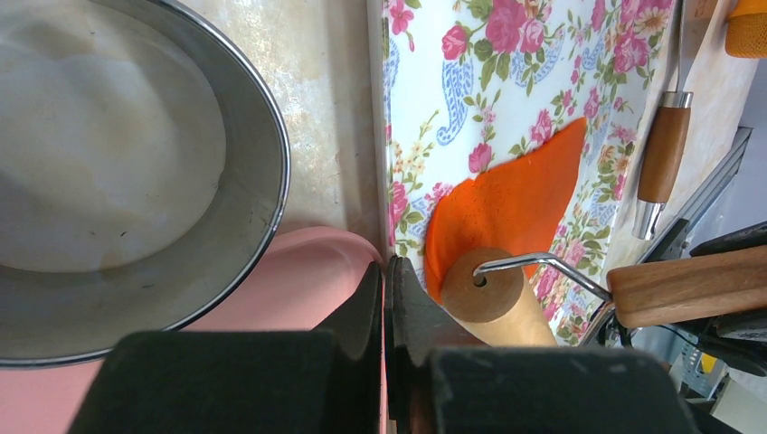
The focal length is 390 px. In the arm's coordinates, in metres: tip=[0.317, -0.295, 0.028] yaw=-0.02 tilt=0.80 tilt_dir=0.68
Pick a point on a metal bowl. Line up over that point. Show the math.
Metal bowl: at (71, 312)
Where the gripper would land: (374, 257)
Gap right in the image ≈ -0.093 m
Gap up in the image ≈ 0.017 m (as if seen from straight overhead; perspective puts the point's pixel below the landing spot)
Image right, in the arm's axes = (cos(yaw), sin(yaw)) = (cos(-0.02), sin(-0.02)) = (1.000, -0.020)
Image up, in the arm's axes = (-sin(yaw), cos(yaw)) = (0.020, 1.000)
Move = gap right × image right + gap up × image up = -0.093 × (1.000, -0.020) + 0.017 × (0.020, 1.000) = (-0.093, 0.019) m
New position = tip + move = (0.317, -0.295) + (-0.093, 0.019) = (0.224, -0.276) m
Length of the move = √((-0.093)² + 0.019²) = 0.095 m
Lined up before moving (within 0.02 m)? 0.095 ≥ 0.02, so no
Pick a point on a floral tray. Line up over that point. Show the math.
Floral tray: at (502, 67)
Where the gripper would land: (374, 257)
Gap right in the image ≈ 0.071 m
Gap up in the image ≈ 0.070 m
Image right, in the arm's axes = (cos(yaw), sin(yaw)) = (cos(-0.02), sin(-0.02)) = (1.000, -0.020)
Image up, in the arm's axes = (-sin(yaw), cos(yaw)) = (0.020, 1.000)
Move = gap right × image right + gap up × image up = 0.071 × (1.000, -0.020) + 0.070 × (0.020, 1.000) = (0.072, 0.069) m
New position = tip + move = (0.317, -0.295) + (0.072, 0.069) = (0.389, -0.226) m
Length of the move = √(0.072² + 0.069²) = 0.100 m
Lined up before moving (within 0.02 m)? 0.100 ≥ 0.02, so no
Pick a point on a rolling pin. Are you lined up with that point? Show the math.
Rolling pin: at (494, 307)
Where the gripper would land: (374, 257)
Gap right in the image ≈ 0.043 m
Gap up in the image ≈ -0.026 m
Image right, in the arm's axes = (cos(yaw), sin(yaw)) = (cos(-0.02), sin(-0.02)) = (1.000, -0.020)
Image up, in the arm's axes = (-sin(yaw), cos(yaw)) = (0.020, 1.000)
Move = gap right × image right + gap up × image up = 0.043 × (1.000, -0.020) + (-0.026) × (0.020, 1.000) = (0.042, -0.027) m
New position = tip + move = (0.317, -0.295) + (0.042, -0.027) = (0.359, -0.322) m
Length of the move = √(0.042² + (-0.027)²) = 0.050 m
Lined up (within 0.02 m)? 0.050 ≥ 0.02, so no
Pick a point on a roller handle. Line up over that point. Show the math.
Roller handle: at (683, 289)
Where the gripper would land: (374, 257)
Gap right in the image ≈ 0.104 m
Gap up in the image ≈ -0.017 m
Image right, in the arm's axes = (cos(yaw), sin(yaw)) = (cos(-0.02), sin(-0.02)) = (1.000, -0.020)
Image up, in the arm's axes = (-sin(yaw), cos(yaw)) = (0.020, 1.000)
Move = gap right × image right + gap up × image up = 0.104 × (1.000, -0.020) + (-0.017) × (0.020, 1.000) = (0.104, -0.019) m
New position = tip + move = (0.317, -0.295) + (0.104, -0.019) = (0.421, -0.314) m
Length of the move = √(0.104² + (-0.019)²) = 0.106 m
Lined up before moving (within 0.02 m)? 0.106 ≥ 0.02, so no
